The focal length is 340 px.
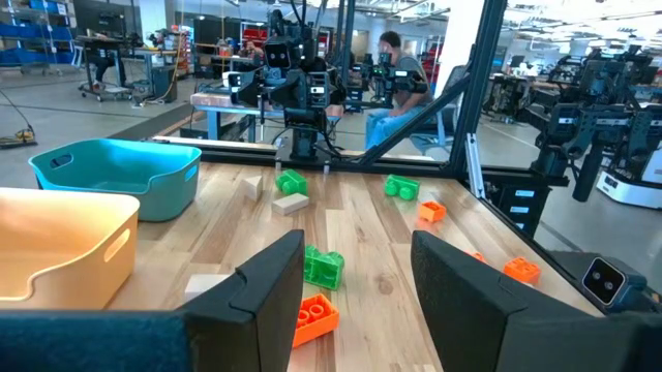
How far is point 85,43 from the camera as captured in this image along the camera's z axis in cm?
403.5

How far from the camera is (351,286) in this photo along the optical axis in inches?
15.28

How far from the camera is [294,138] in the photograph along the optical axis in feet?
2.47

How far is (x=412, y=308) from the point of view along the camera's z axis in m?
0.36

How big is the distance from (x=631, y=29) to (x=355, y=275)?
472.1 centimetres

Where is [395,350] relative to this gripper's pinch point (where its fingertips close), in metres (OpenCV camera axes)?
(0.047, 0.130, 0.197)

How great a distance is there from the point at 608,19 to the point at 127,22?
5.53 metres

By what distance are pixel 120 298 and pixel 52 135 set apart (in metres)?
3.62

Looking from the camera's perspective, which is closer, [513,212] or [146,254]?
[146,254]

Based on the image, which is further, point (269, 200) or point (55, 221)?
point (269, 200)

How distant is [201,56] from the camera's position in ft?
13.99

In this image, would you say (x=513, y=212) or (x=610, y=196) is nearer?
(x=513, y=212)

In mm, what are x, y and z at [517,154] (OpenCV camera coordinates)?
(1647, -309, 2978)

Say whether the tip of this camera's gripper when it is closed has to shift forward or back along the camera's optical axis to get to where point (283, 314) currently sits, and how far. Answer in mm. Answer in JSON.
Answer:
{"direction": "back", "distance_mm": 33}

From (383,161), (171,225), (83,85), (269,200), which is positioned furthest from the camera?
(83,85)

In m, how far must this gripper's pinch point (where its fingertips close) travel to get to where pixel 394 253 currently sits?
0.37

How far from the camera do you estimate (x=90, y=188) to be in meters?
0.55

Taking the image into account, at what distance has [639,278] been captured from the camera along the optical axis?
1.196ft

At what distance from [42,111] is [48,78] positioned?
7.074 feet

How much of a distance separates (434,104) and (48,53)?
5.46 m

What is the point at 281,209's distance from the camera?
0.54 metres

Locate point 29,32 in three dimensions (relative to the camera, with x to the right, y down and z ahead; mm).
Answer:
(-3685, -1899, 4029)

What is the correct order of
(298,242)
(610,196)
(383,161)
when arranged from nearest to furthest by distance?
(298,242) < (383,161) < (610,196)

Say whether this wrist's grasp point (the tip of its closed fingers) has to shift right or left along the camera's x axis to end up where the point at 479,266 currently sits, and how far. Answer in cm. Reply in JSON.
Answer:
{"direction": "right", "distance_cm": 2.4}

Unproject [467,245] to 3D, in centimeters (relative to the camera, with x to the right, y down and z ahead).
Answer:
(19.9, 8.4, 49.8)

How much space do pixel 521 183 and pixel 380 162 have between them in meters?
0.34

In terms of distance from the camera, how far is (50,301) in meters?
0.26
